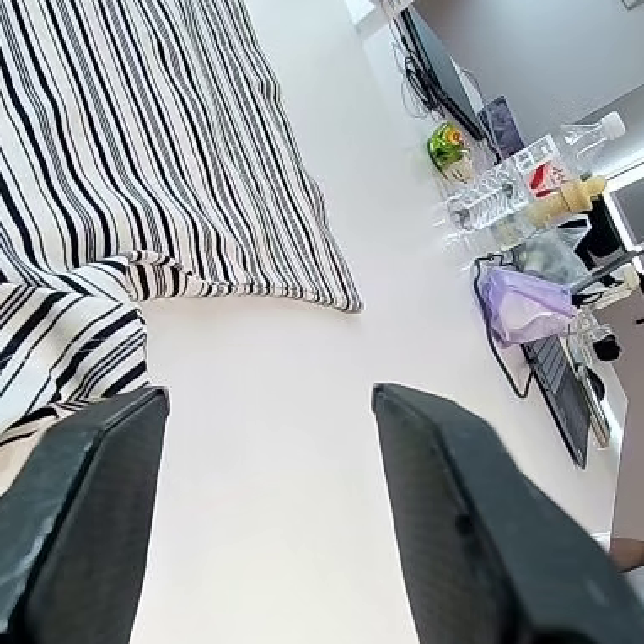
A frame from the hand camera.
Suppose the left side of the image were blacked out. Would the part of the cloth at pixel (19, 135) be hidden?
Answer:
Yes.
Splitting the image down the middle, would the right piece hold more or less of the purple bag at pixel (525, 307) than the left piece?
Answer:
More.
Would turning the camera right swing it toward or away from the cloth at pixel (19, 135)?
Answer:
Away from.
